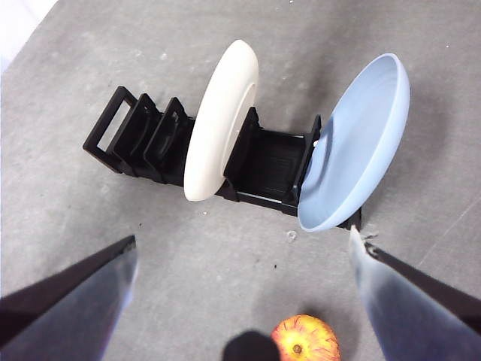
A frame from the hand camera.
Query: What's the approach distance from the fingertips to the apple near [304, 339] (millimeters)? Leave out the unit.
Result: 130
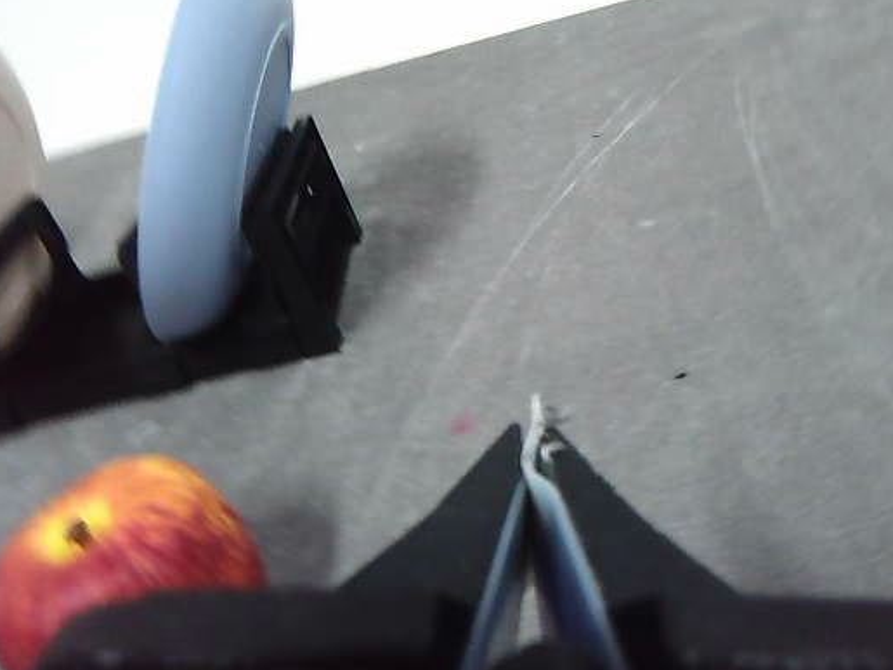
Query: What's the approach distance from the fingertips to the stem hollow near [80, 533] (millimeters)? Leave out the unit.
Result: 73
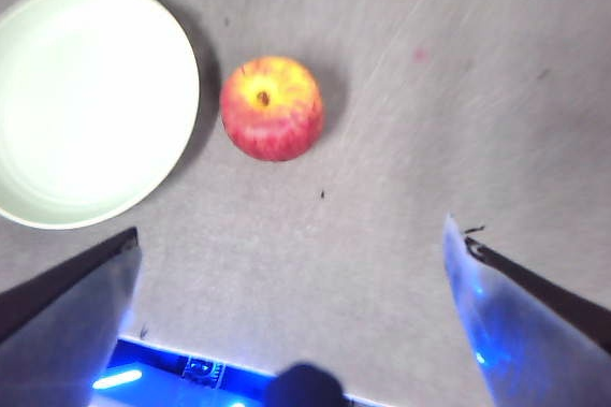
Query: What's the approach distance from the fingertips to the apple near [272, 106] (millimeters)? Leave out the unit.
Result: 189
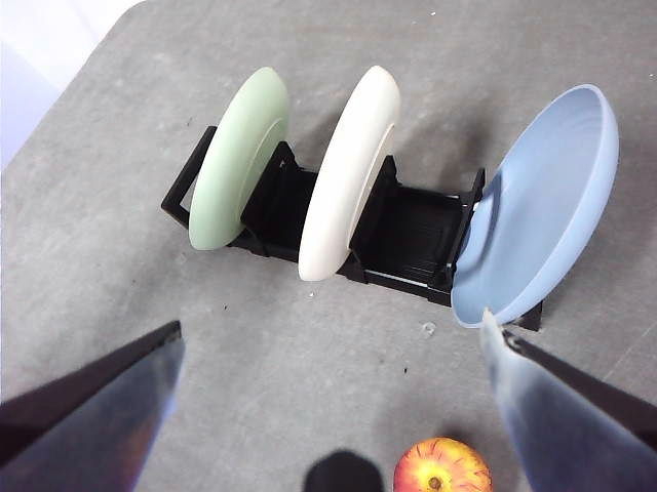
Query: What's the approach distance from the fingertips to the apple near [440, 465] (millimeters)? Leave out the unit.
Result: 132
